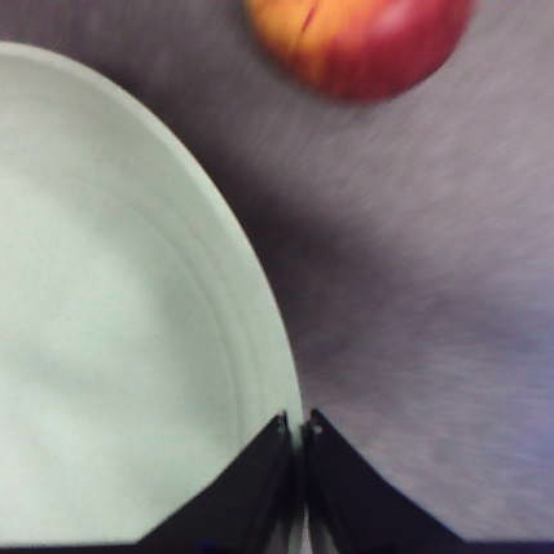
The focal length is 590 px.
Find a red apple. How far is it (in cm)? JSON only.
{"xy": [359, 40], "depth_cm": 16.7}
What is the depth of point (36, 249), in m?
0.183
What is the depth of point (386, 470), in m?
0.207
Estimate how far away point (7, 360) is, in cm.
20.0
